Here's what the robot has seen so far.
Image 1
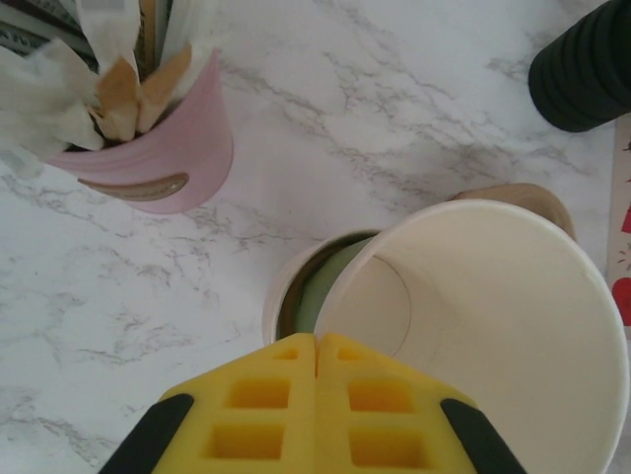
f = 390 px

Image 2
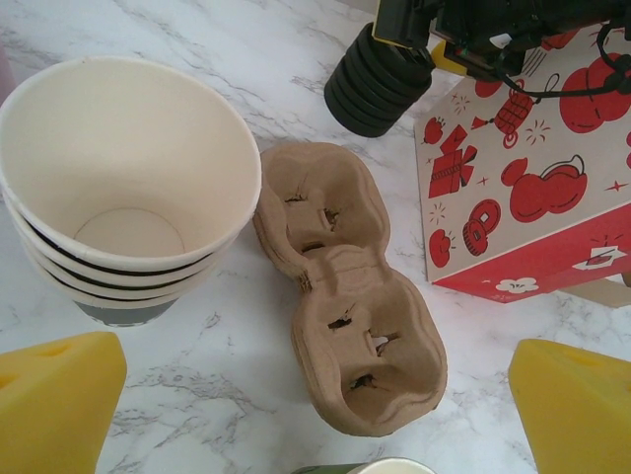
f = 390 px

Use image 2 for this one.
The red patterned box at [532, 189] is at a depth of 29.8 centimeters.
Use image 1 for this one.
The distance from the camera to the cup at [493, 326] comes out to 14.3 centimeters.
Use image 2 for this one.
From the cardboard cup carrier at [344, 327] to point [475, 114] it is 24.8 centimeters.
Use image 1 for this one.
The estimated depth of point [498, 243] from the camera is 11.8 centimeters.
